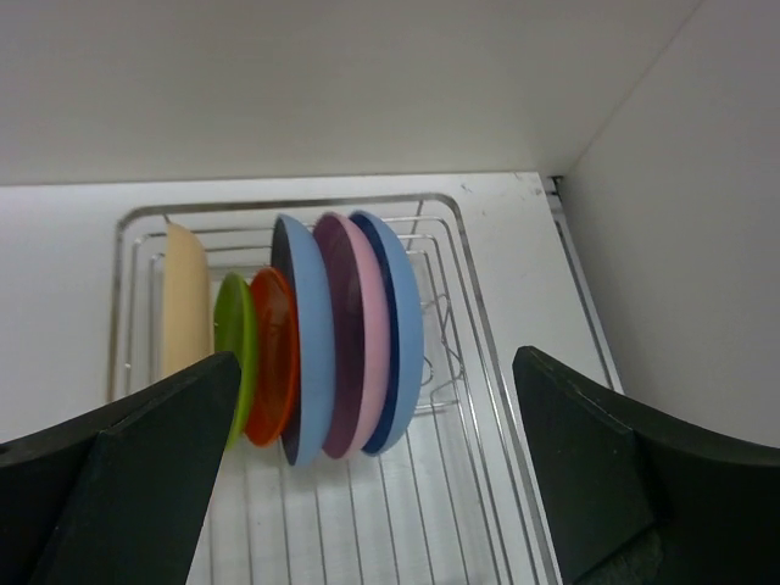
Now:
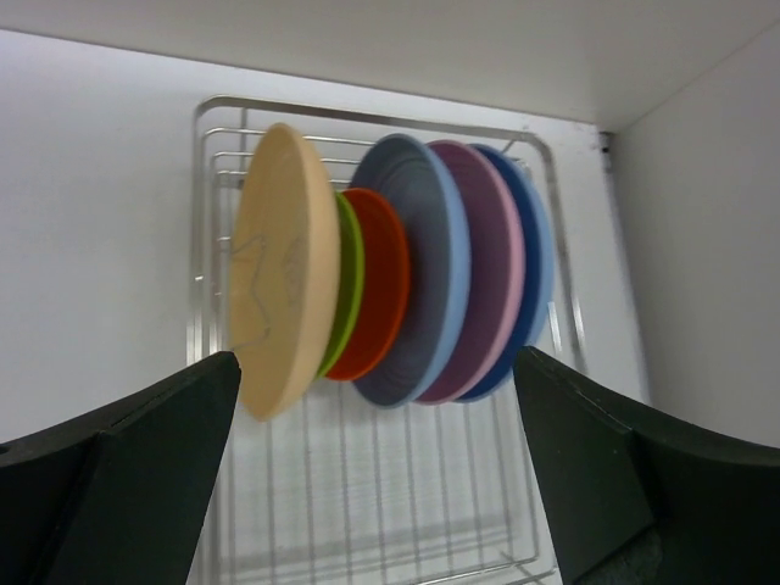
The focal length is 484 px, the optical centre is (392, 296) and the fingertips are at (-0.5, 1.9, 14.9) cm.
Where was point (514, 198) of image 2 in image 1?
[376, 254]
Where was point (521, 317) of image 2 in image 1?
[392, 370]
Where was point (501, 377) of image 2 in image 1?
[388, 432]
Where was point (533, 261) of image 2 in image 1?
[393, 313]
